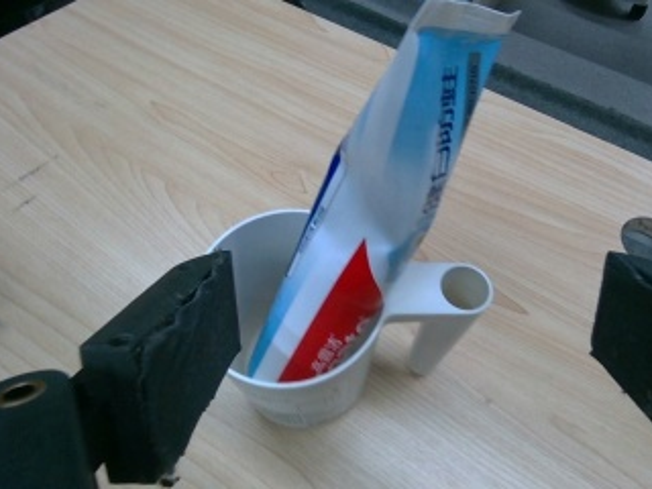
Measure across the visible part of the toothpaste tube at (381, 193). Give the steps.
True size ~ 3.8 cm
Edge pixels: (329, 172), (434, 215)
Apparent size = sqrt((434 - 329)**2 + (215 - 172)**2) = 113 px
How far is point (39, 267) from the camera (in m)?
0.269
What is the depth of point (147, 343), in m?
0.061
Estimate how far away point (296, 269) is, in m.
0.170
